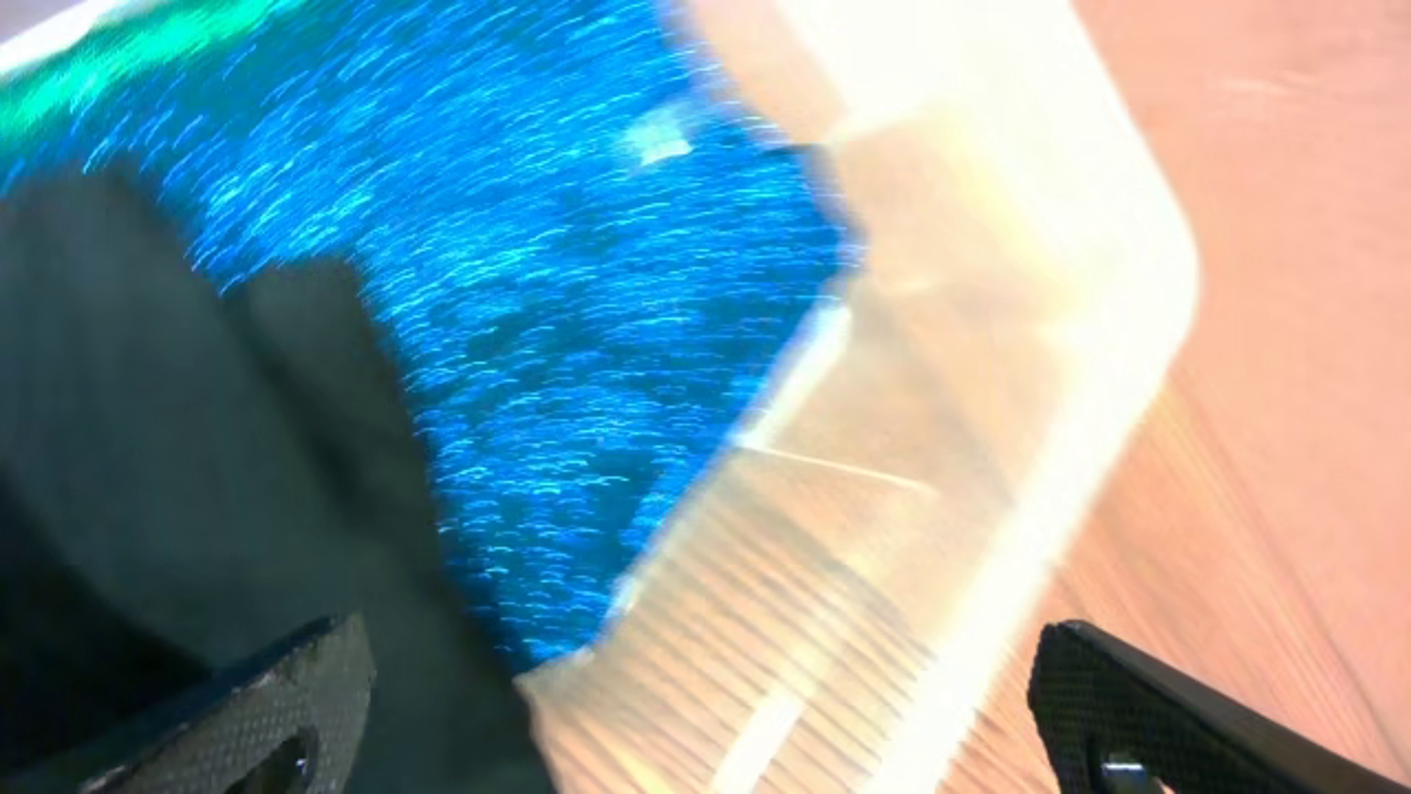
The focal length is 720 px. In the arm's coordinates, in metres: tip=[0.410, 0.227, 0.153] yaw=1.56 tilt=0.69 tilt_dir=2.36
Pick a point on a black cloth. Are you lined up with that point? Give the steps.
Black cloth: pixel (217, 514)
Spot straight below the gripper: (463, 523)
Gap right in the image: about -0.065 m
Gap up in the image: about 0.006 m
Image right, in the arm's axes = (cos(yaw), sin(yaw)) = (cos(1.56), sin(1.56)) = (0.011, 1.000)
Image up, in the arm's axes = (-sin(yaw), cos(yaw)) = (-1.000, 0.011)
Move = gap right * image right + gap up * image up = -0.065 * (0.011, 1.000) + 0.006 * (-1.000, 0.011) = (-0.007, -0.065) m
Target = tip + move = (0.410, 0.227) + (-0.007, -0.065) = (0.403, 0.162) m
Distance to move = sqrt((-0.007)^2 + (-0.065)^2) = 0.065 m
Lined up (within 0.02 m)? 0.065 >= 0.02, so no
